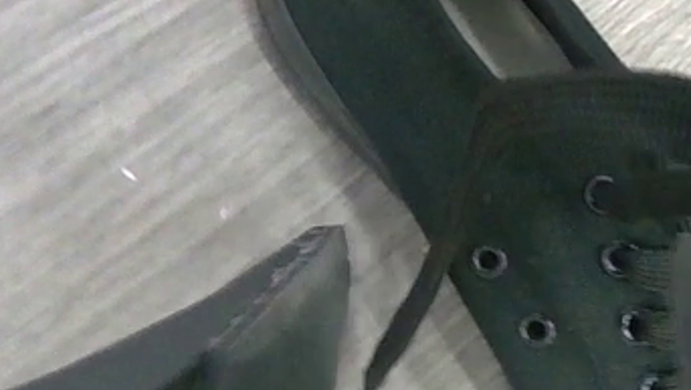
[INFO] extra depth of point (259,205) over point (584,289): 4.0 cm
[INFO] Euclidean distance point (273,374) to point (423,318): 12.8 cm
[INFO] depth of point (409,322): 22.9 cm
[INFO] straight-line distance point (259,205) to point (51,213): 4.8 cm
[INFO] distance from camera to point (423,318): 23.0 cm
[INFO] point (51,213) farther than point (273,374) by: 12.1 cm
